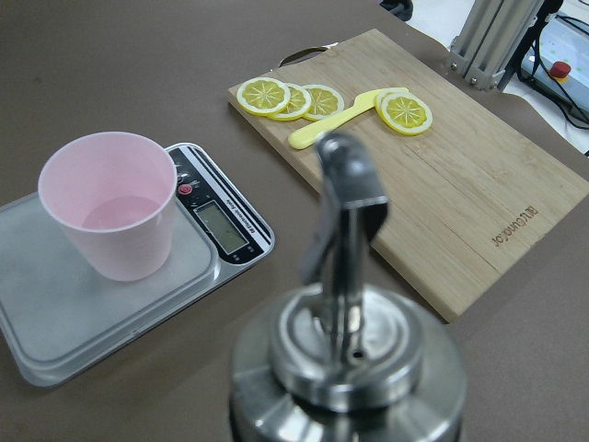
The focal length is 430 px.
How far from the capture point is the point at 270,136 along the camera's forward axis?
440 mm

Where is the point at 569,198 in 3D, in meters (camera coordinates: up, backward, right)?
(0.021, -0.428, 0.276)

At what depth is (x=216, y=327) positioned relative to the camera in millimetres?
332

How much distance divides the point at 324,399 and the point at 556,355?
0.305 meters

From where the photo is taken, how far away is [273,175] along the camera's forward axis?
1.398 feet

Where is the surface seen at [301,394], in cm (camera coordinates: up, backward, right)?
(-5.5, -13.3, 0.2)

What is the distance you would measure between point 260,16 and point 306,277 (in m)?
0.536

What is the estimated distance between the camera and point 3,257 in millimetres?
304

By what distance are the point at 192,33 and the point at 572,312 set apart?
1.719ft

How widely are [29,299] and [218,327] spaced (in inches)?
5.19

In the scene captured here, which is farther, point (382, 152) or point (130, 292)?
point (382, 152)

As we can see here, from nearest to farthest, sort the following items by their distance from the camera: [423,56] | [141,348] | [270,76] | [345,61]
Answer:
[141,348]
[270,76]
[345,61]
[423,56]

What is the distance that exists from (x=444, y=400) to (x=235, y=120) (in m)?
0.384

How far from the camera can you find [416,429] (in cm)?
13.0

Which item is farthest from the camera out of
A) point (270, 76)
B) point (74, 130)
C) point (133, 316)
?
point (270, 76)

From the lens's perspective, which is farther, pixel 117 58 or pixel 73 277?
pixel 117 58

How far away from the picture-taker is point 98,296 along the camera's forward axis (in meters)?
0.296

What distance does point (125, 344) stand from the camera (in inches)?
12.48

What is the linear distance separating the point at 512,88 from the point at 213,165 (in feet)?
1.890

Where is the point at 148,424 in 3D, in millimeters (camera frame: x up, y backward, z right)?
(-140, -289, -100)

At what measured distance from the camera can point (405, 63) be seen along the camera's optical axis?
530 millimetres

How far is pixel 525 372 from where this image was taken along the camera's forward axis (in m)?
0.338
